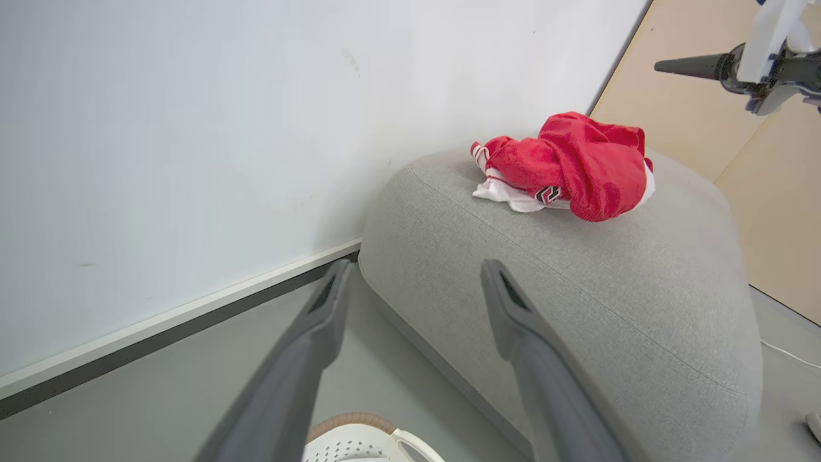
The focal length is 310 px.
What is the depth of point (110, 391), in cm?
41.2
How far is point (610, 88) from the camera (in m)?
1.386
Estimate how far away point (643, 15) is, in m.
1.247
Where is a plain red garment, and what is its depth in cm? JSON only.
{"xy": [582, 158], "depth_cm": 37.0}
